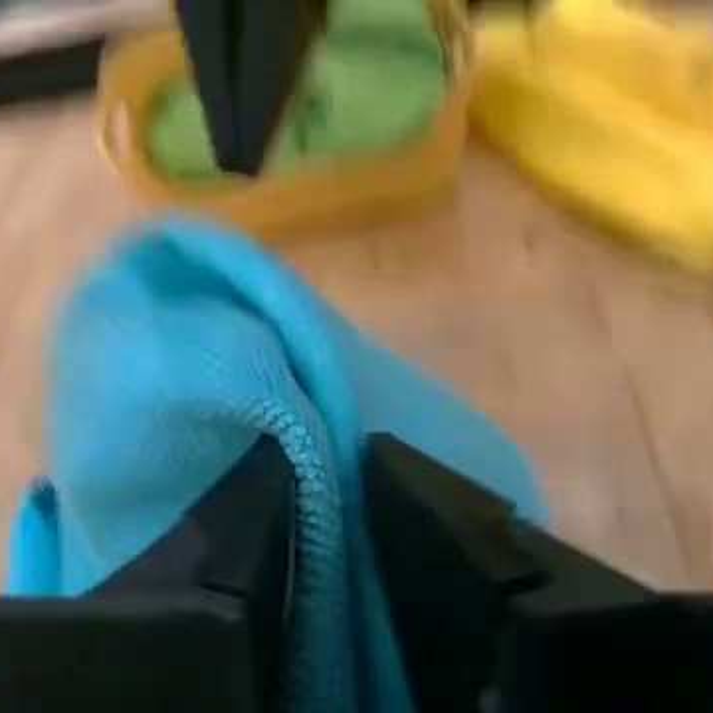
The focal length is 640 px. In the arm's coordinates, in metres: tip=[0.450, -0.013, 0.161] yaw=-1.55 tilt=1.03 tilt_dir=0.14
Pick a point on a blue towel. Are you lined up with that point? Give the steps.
Blue towel: pixel (309, 466)
Spot straight below the gripper: (328, 474)
Gap right in the picture ≈ -0.001 m
Gap up in the picture ≈ -0.007 m
Picture right, in the arm's axes = (cos(yaw), sin(yaw)) = (cos(-1.55), sin(-1.55)) = (0.021, -1.000)
Picture up, in the arm's axes = (-sin(yaw), cos(yaw)) = (1.000, 0.021)
Move = gap right · picture right + gap up · picture up = -0.001 · (0.021, -1.000) + (-0.007) · (1.000, 0.021) = (-0.007, 0.001) m
Goal = tip + move = (0.450, -0.013) + (-0.007, 0.001) = (0.443, -0.012) m
Distance to move = √((-0.007)² + 0.001²) = 0.007 m
Lined up (within 0.02 m)? 0.007 < 0.02, so yes
